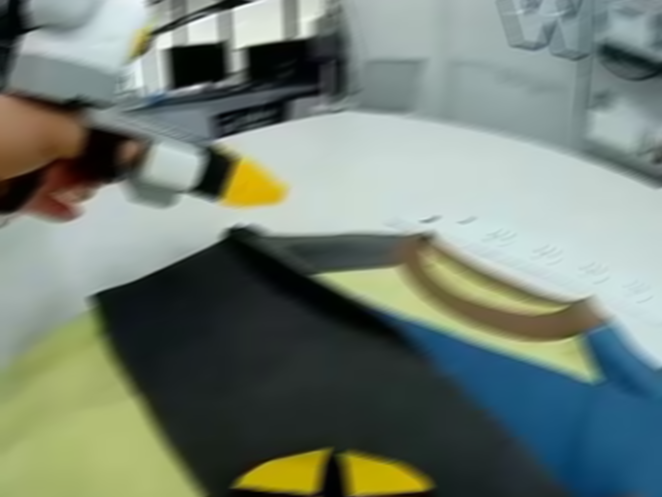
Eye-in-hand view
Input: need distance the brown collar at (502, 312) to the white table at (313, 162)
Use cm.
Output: 33 cm.
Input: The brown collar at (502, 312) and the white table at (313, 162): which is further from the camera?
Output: The white table.
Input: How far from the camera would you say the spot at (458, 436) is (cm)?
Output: 11 cm.
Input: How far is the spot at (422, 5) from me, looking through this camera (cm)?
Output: 184 cm.
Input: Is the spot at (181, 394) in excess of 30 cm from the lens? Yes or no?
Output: No.
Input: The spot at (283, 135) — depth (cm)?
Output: 64 cm.
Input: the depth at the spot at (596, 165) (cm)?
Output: 58 cm.
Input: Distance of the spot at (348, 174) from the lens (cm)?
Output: 41 cm.
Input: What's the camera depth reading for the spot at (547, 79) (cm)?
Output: 89 cm.
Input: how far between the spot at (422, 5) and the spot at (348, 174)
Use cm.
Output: 212 cm.
